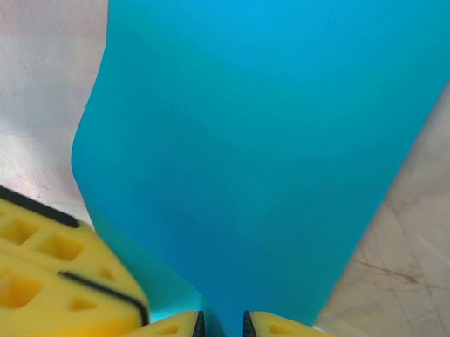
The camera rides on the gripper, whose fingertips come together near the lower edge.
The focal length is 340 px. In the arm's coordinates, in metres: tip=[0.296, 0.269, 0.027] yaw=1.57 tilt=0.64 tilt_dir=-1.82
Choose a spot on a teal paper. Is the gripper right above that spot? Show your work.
Teal paper: pixel (252, 120)
Spot straight below the gripper: (255, 299)
Error right in the picture ~ -0.001 m
Error up in the picture ~ 0.054 m
Picture right, in the arm's axes = (cos(yaw), sin(yaw)) = (cos(1.57), sin(1.57)) = (0.001, 1.000)
Picture up, in the arm's axes = (-sin(yaw), cos(yaw)) = (-1.000, 0.001)
Move = error right * picture right + error up * picture up = -0.001 * (0.001, 1.000) + 0.054 * (-1.000, 0.001) = (-0.054, -0.001) m
Goal = tip + move = (0.296, 0.269) + (-0.054, -0.001) = (0.242, 0.268) m
Length of the move = sqrt((-0.054)**2 + (-0.001)**2) = 0.054 m
Lined up (within 0.02 m)? 0.054 >= 0.02, so no
